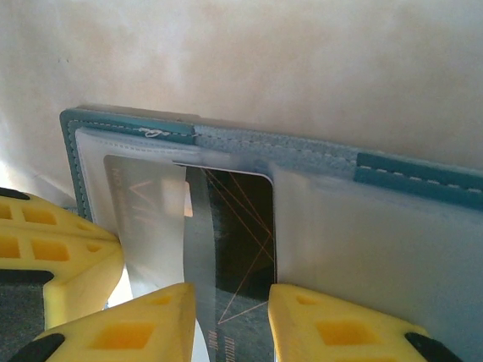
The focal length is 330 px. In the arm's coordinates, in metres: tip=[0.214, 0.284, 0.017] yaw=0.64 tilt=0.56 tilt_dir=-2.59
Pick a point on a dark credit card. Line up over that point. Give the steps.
Dark credit card: at (245, 219)
Going straight down, the gripper lands at: (242, 290)
Offset right in the picture ≈ 0.001 m
Offset up in the picture ≈ 0.023 m
Picture right, in the arm's axes = (cos(yaw), sin(yaw)) = (cos(0.64), sin(0.64)) = (0.802, 0.597)
Picture up, in the arm's axes = (-sin(yaw), cos(yaw)) = (-0.597, 0.802)
Move = offset right × picture right + offset up × picture up = 0.001 × (0.802, 0.597) + 0.023 × (-0.597, 0.802) = (-0.013, 0.019) m
Target = tip + move = (0.214, 0.284) + (-0.013, 0.019) = (0.201, 0.303) m
Distance to move = √((-0.013)² + 0.019²) = 0.023 m
Lined up already (within 0.02 m)? 0.023 ≥ 0.02, so no
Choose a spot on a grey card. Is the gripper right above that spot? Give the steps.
Grey card: at (145, 212)
Going straight down, the gripper lands at: (242, 290)
Offset right in the picture ≈ -0.034 m
Offset up in the picture ≈ 0.016 m
Picture right, in the arm's axes = (cos(yaw), sin(yaw)) = (cos(0.64), sin(0.64)) = (0.802, 0.597)
Picture up, in the arm's axes = (-sin(yaw), cos(yaw)) = (-0.597, 0.802)
Move = offset right × picture right + offset up × picture up = -0.034 × (0.802, 0.597) + 0.016 × (-0.597, 0.802) = (-0.037, -0.007) m
Target = tip + move = (0.214, 0.284) + (-0.037, -0.007) = (0.177, 0.277) m
Distance to move = √((-0.037)² + (-0.007)²) = 0.038 m
Lined up (within 0.02 m)? 0.038 ≥ 0.02, so no
